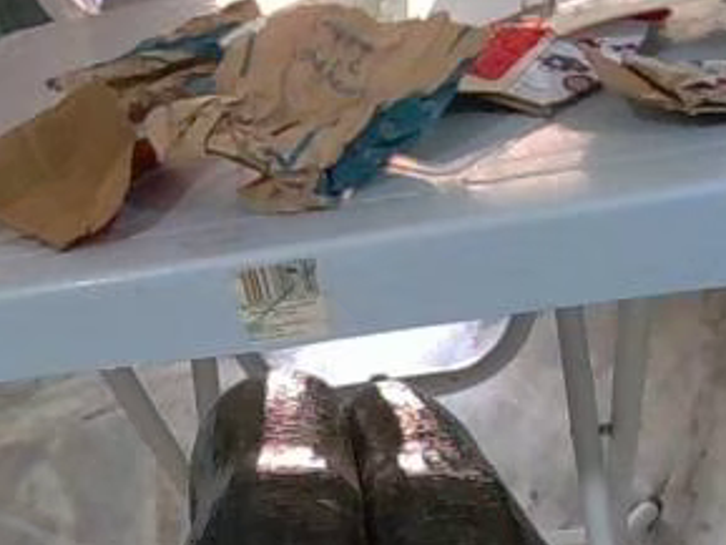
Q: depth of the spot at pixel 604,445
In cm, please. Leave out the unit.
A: 88.3
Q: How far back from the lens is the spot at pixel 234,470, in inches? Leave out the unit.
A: 2.9
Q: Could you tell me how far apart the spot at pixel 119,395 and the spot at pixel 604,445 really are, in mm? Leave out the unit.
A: 413
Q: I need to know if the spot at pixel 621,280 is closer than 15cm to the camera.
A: no
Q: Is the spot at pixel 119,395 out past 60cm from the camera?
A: yes
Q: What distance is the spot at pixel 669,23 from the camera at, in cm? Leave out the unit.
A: 48.7
